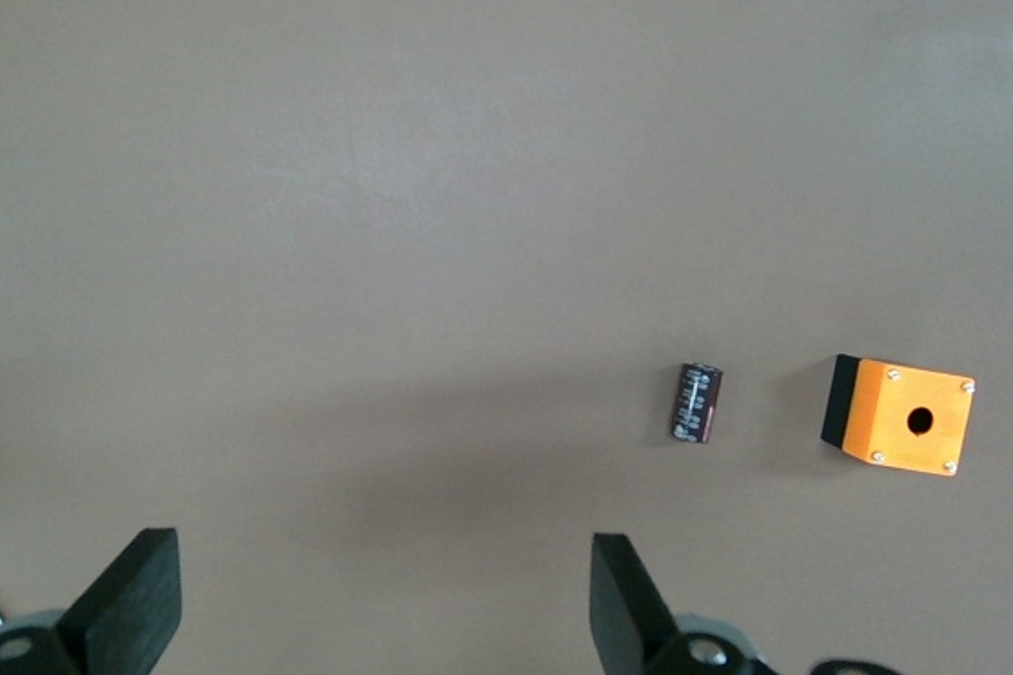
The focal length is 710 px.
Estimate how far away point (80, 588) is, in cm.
59.4
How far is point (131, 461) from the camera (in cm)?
58.7
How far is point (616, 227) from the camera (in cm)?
57.9
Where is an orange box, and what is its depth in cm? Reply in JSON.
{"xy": [892, 414], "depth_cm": 53.6}
